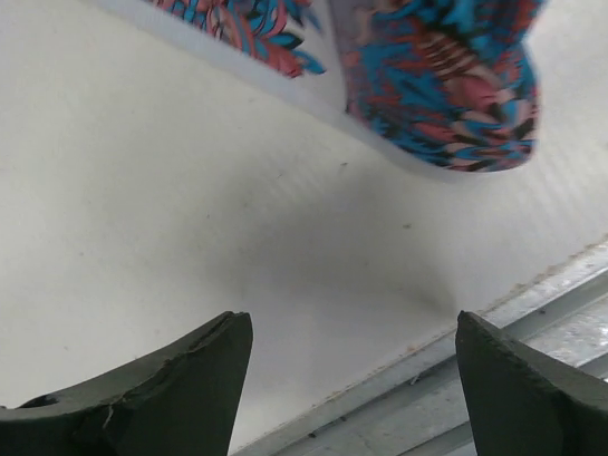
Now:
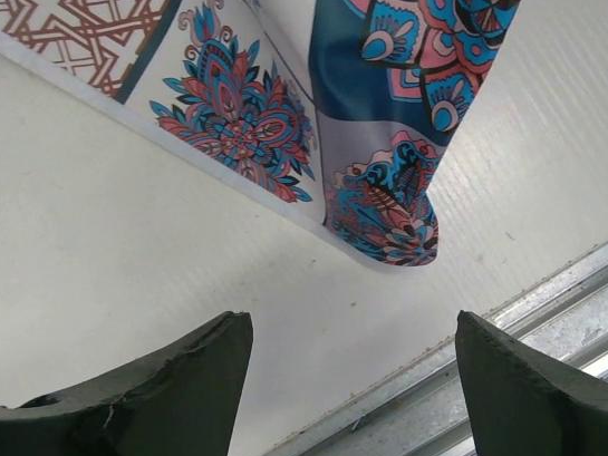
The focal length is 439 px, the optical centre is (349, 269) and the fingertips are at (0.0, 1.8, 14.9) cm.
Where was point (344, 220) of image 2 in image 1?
[377, 102]
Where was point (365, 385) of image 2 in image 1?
[428, 334]
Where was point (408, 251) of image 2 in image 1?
[490, 148]
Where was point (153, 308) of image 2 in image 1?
[134, 242]
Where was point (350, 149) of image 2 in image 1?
out of view
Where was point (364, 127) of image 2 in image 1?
out of view
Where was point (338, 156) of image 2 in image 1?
out of view
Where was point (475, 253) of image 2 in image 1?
[606, 136]
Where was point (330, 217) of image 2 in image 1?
[355, 100]
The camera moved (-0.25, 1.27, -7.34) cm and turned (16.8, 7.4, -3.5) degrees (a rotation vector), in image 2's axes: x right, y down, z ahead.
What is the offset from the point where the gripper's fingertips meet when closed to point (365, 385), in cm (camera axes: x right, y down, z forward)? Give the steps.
Same point in image 1: (428, 334)
Lens distortion: small
Without the rotation = (428, 334) rotated by (-16.8, -7.4, 3.5) degrees = (366, 477)
Shift in y = 477 − 385 = 92 px
Pixels from centre = 477 − 269 = 208 px
Depth = (focal length × move down − pixels from centre × move ahead) / shift = (439 × 1.27 − 208 × (-7.34)) / 92 = (557.53 − (-1526.72)) / 92 = 2084.25 / 92 = 22.7 cm
Right of the camera = (x − centre x) × depth / focal length = (365 − 349) × 22.7 / 439 = 0.8 cm
Down from the camera = (y − centre y) × depth / focal length = (385 − 269) × 22.7 / 439 = 6.0 cm
Offset = (right, down, depth) − fingertips = (0.8, 6.0, 22.7) − (0.0, 1.8, 14.9) = (0.8, 4.2, 7.8) cm
Would the fingertips close on that exact spot? no
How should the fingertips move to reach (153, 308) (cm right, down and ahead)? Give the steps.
Same point in image 1: (134, 242)
Lens distortion: small
Without the rotation = (134, 242) rotated by (-16.8, -7.4, 3.5) degrees = (51, 359)
Shift in x = 51 − 153 = -102 px
Pixels from centre = 51 − 349 = -298 px
Depth = (focal length × move right − pixels from centre × move ahead) / shift = (439 × (-0.25) − (-298) × (-7.34)) / (-102) = (-109.75 − 2187.32) / (-102) = -2297.07 / (-102) = 22.5 cm
Right of the camera = (x − centre x) × depth / focal length = (153 − 349) × 22.5 / 439 = -10.0 cm
Down from the camera = (y − centre y) × depth / focal length = (308 − 269) × 22.5 / 439 = 2.0 cm
Offset = (right, down, depth) − fingertips = (-10.0, 2.0, 22.5) − (0.0, 1.8, 14.9) = (-10.0, 0.2, 7.6) cm
Would the fingertips close on that exact spot? no
